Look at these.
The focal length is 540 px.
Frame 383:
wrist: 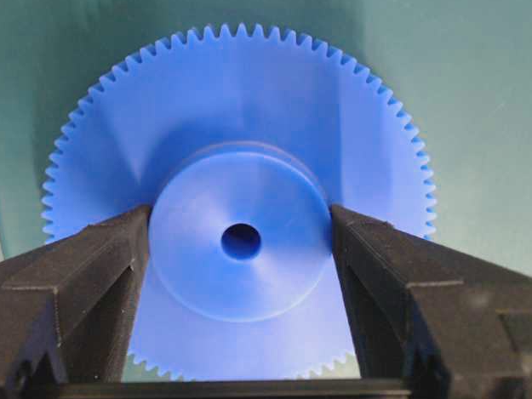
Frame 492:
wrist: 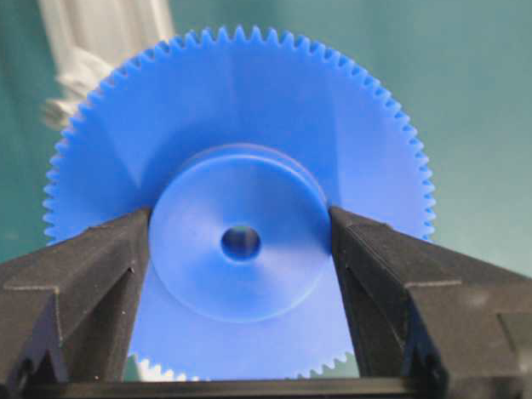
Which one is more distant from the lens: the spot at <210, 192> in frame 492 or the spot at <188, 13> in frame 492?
spot at <188, 13> in frame 492
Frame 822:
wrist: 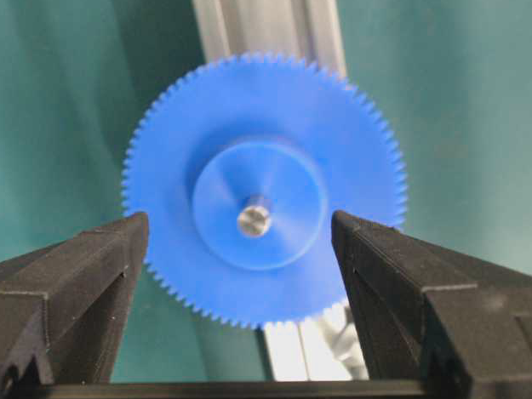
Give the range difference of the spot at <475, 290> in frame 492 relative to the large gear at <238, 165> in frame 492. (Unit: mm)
-53
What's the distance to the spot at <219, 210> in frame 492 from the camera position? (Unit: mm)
153
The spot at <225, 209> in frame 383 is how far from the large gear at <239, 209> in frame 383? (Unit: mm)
4
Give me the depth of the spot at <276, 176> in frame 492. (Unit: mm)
149
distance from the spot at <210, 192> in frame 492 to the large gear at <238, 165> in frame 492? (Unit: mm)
11
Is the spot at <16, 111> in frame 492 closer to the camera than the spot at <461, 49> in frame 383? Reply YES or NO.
NO
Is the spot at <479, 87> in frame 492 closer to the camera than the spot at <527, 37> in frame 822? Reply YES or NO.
NO
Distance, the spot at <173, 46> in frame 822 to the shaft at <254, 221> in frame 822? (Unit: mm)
108
